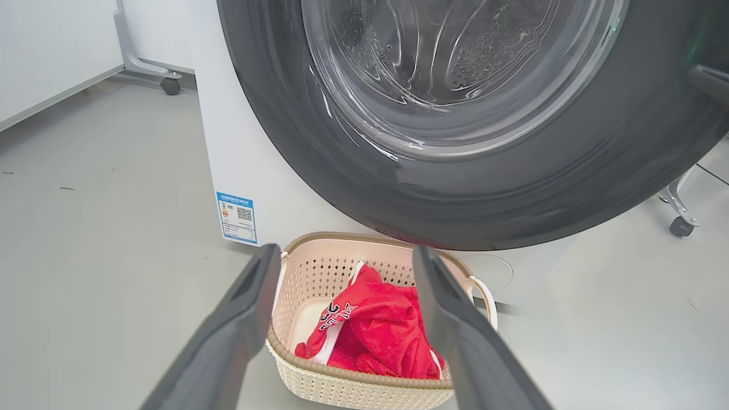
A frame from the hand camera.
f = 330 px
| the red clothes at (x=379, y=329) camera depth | 15.0 inches |
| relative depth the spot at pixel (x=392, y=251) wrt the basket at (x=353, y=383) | 6.7 inches |
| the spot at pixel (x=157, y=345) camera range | 16.3 inches |
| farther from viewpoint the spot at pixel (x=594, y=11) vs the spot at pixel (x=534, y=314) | The spot at pixel (x=534, y=314) |
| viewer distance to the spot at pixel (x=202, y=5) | 13.7 inches |
